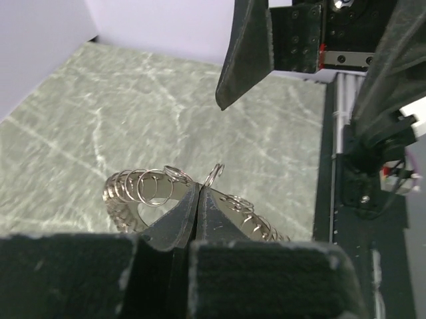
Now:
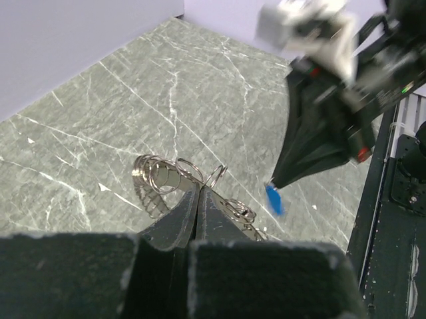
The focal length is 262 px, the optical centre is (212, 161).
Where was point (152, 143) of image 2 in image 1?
[82, 205]
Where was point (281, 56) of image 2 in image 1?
[210, 61]
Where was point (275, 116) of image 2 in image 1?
[212, 136]
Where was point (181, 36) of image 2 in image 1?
[98, 63]
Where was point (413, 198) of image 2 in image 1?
[364, 197]
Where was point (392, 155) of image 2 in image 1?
[339, 151]
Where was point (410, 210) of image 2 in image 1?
[364, 210]
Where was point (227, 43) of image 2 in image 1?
[150, 60]
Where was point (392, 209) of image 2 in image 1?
[347, 214]
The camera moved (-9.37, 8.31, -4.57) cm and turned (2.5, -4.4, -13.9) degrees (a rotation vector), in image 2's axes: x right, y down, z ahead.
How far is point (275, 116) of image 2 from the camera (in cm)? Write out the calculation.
Same point in image 1: (212, 136)
Lens distortion: small
Corrected for the turn = (212, 136) rotated by (-2.5, 4.4, 13.9) degrees = (237, 150)
Shift in x = 237 - 275 = -38 px
Pixels from centre = 237 - 212 = 25 px
Depth = (focal length * move right - pixels from centre * move ahead) / shift = (262 * (-9.37) - 25 * (-4.57)) / (-38) = (-2454.94 - (-114.25)) / (-38) = -2340.69 / (-38) = 61.6 cm
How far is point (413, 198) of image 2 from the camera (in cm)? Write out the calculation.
Same point in image 1: (364, 197)
Lens distortion: small
Corrected for the turn = (364, 197) rotated by (-2.5, 4.4, 13.9) degrees = (378, 251)
Shift in y = 251 - 198 = 53 px
Pixels from centre = 251 - 161 = 90 px
Depth = (focal length * move down - pixels from centre * move ahead) / shift = (262 * 8.31 - 90 * (-4.57)) / 53 = (2177.22 - (-411.3)) / 53 = 2588.52 / 53 = 48.8 cm
